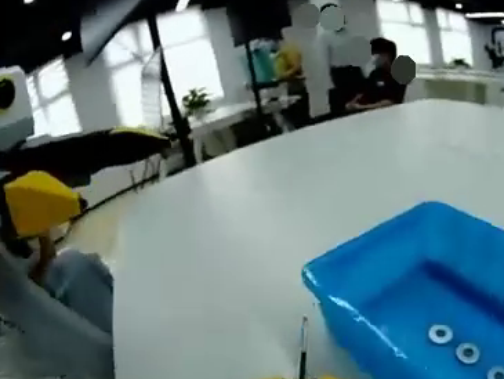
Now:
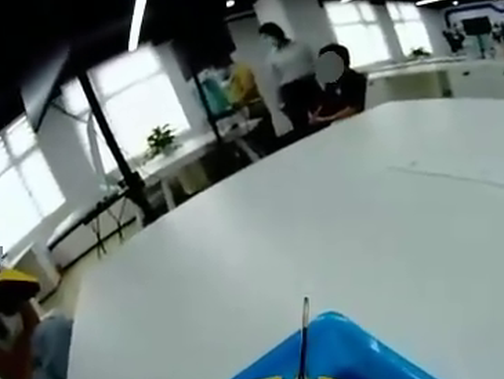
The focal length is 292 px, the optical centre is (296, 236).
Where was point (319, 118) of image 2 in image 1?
[357, 105]
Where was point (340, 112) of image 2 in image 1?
[378, 103]
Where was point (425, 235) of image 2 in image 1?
[474, 192]
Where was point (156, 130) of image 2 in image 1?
[192, 92]
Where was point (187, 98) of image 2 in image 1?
[229, 65]
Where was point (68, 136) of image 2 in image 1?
[102, 84]
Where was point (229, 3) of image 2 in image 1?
out of view
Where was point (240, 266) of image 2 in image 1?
[312, 195]
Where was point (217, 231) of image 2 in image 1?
[280, 171]
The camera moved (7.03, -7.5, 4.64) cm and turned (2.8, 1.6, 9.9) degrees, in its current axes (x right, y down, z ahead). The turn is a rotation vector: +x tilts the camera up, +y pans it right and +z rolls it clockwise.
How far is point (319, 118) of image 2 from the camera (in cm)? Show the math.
In image 1: (357, 105)
Lens distortion: too large to triangulate
Depth ≈ 199.4 cm
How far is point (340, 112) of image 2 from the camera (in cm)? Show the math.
In image 1: (378, 103)
Lens distortion: too large to triangulate
Depth ≈ 185.3 cm
